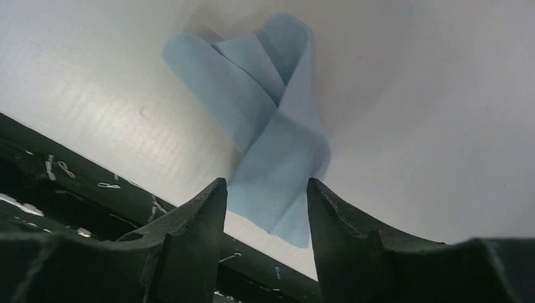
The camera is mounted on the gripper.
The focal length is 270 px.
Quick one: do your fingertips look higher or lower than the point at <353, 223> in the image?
higher
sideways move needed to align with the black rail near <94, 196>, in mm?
left 101 mm
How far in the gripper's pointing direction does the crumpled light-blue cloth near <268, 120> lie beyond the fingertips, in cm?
2.6 cm
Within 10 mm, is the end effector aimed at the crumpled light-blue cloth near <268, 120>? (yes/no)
no
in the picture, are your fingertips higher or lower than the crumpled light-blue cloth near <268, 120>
lower
